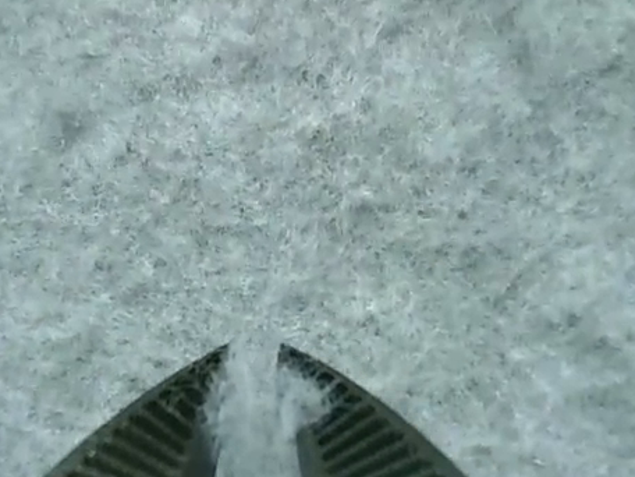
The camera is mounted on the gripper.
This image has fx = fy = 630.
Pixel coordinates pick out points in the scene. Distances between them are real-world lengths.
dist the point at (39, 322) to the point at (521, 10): 127 mm.
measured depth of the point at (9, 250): 141 mm.
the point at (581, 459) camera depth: 128 mm.
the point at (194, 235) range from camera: 139 mm.
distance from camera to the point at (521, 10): 143 mm.
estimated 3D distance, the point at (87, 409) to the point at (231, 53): 86 mm.
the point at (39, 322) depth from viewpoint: 138 mm.
